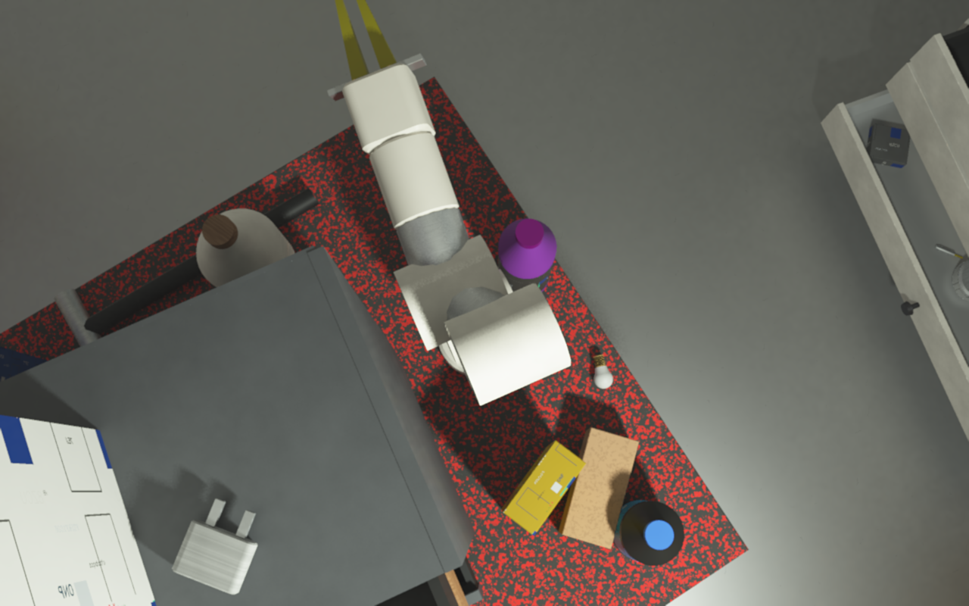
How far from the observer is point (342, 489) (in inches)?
25.90

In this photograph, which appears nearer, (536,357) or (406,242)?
(536,357)

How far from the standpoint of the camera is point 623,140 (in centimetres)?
206.1

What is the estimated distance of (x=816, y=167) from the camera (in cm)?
204.7

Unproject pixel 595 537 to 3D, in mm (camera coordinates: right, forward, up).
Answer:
(126, 1096, -265)

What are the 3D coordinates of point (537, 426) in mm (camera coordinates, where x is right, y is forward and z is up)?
(64, 1185, -151)

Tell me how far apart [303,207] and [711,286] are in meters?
1.050

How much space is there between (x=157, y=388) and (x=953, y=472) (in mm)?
1729

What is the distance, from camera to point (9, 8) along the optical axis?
2.129 meters

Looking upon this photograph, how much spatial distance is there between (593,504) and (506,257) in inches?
11.76

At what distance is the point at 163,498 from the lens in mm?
658

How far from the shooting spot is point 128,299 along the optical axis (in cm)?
119.3

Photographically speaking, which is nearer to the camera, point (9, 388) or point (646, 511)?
point (9, 388)

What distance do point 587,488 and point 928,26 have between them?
1.543 m

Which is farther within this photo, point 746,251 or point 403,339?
point 746,251

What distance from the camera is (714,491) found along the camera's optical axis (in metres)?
1.921

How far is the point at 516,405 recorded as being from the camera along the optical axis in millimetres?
1190

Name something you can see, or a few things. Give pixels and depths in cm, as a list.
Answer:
- charger (216, 551): 63.6 cm
- bulb (602, 373): 117.5 cm
